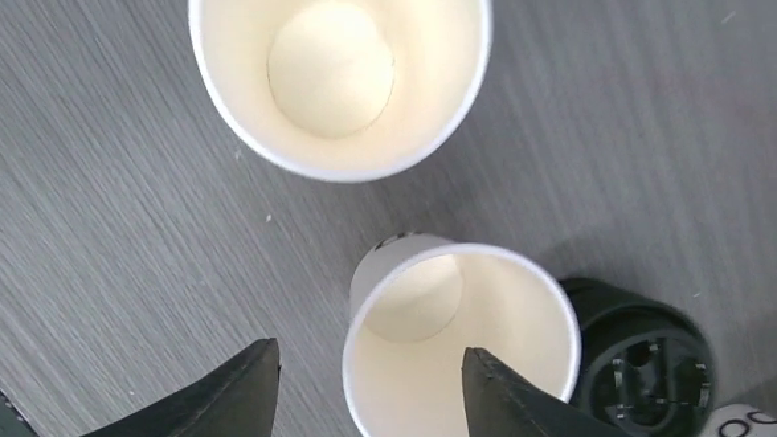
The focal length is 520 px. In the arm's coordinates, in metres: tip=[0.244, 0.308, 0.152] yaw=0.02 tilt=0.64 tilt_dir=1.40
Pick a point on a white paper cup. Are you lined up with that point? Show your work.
White paper cup: at (344, 78)
Spot straight below the gripper: (338, 267)
Error right in the image ≈ 0.004 m
Error up in the image ≈ 0.095 m
Image right, in the arm's axes = (cos(yaw), sin(yaw)) = (cos(0.02), sin(0.02)) = (1.000, 0.020)
Image up, in the arm's axes = (-sin(yaw), cos(yaw)) = (-0.020, 1.000)
Move = error right · image right + error up · image up = 0.004 · (1.000, 0.020) + 0.095 · (-0.020, 1.000) = (0.002, 0.095) m
New position = tip + move = (0.244, 0.308) + (0.002, 0.095) = (0.246, 0.403) m
Length of the move = √(0.002² + 0.095²) = 0.095 m
Lined up (within 0.02 m)? 0.095 ≥ 0.02, so no
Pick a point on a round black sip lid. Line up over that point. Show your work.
Round black sip lid: at (645, 383)
Spot straight below the gripper: (338, 267)
Error right in the image ≈ 0.140 m
Error up in the image ≈ -0.045 m
Image right, in the arm's axes = (cos(yaw), sin(yaw)) = (cos(0.02), sin(0.02)) = (1.000, 0.020)
Image up, in the arm's axes = (-sin(yaw), cos(yaw)) = (-0.020, 1.000)
Move = error right · image right + error up · image up = 0.140 · (1.000, 0.020) + (-0.045) · (-0.020, 1.000) = (0.141, -0.042) m
New position = tip + move = (0.244, 0.308) + (0.141, -0.042) = (0.385, 0.266) m
Length of the move = √(0.141² + (-0.042)²) = 0.147 m
Lined up to begin with (within 0.02 m)? 0.147 ≥ 0.02, so no
